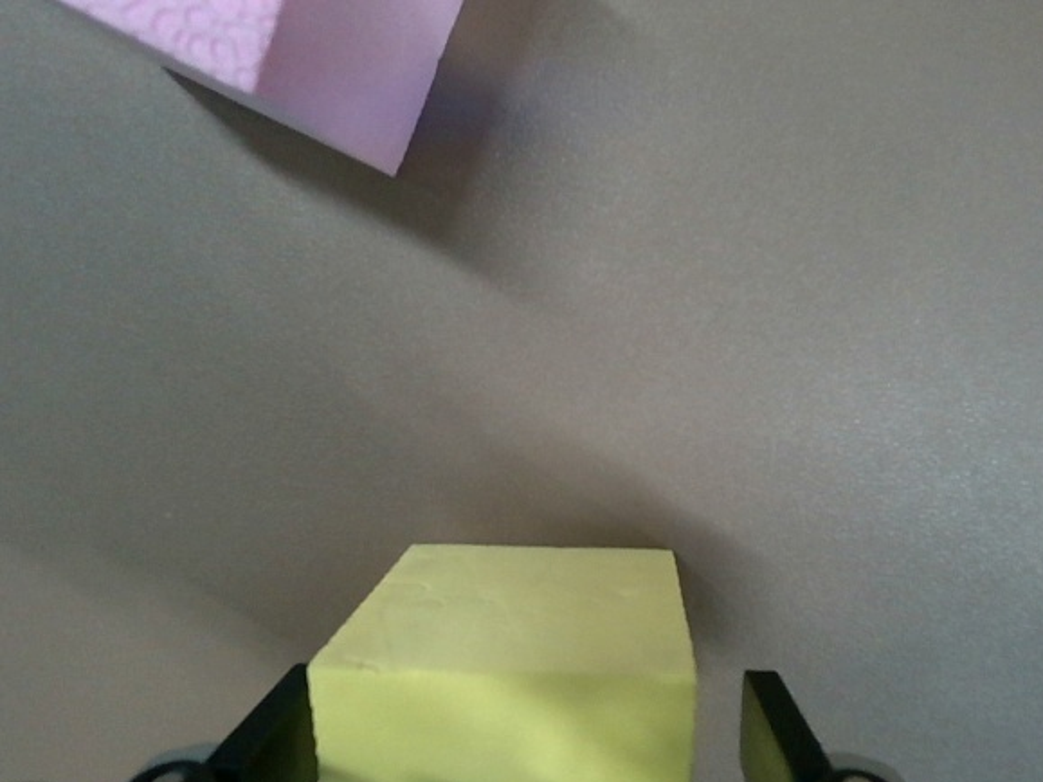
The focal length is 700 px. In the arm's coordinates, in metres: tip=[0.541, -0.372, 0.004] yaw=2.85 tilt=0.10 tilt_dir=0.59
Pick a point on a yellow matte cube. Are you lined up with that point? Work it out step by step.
Yellow matte cube: at (507, 692)
Going straight down, the gripper lands at: (543, 679)
Offset right in the picture: about 0.002 m
Offset up in the picture: about 0.032 m
Picture right, in the arm's axes = (cos(yaw), sin(yaw)) = (cos(2.85), sin(2.85)) = (-0.958, 0.287)
Picture up, in the arm's axes = (-sin(yaw), cos(yaw)) = (-0.287, -0.958)
Move = offset right * picture right + offset up * picture up = 0.002 * (-0.958, 0.287) + 0.032 * (-0.287, -0.958) = (-0.011, -0.030) m
New position = tip + move = (0.541, -0.372) + (-0.011, -0.030) = (0.530, -0.402) m
Length of the move = sqrt((-0.011)^2 + (-0.030)^2) = 0.032 m
Lined up (within 0.02 m)? 0.032 >= 0.02, so no
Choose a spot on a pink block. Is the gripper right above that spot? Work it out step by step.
Pink block: at (343, 71)
Going straight down, the gripper lands at: (543, 679)
Offset right in the picture: about -0.025 m
Offset up in the picture: about 0.130 m
Picture right, in the arm's axes = (cos(yaw), sin(yaw)) = (cos(2.85), sin(2.85)) = (-0.958, 0.287)
Picture up, in the arm's axes = (-sin(yaw), cos(yaw)) = (-0.287, -0.958)
Move = offset right * picture right + offset up * picture up = -0.025 * (-0.958, 0.287) + 0.130 * (-0.287, -0.958) = (-0.013, -0.132) m
New position = tip + move = (0.541, -0.372) + (-0.013, -0.132) = (0.528, -0.504) m
Length of the move = sqrt((-0.013)^2 + (-0.132)^2) = 0.133 m
Lined up (within 0.02 m)? 0.133 >= 0.02, so no
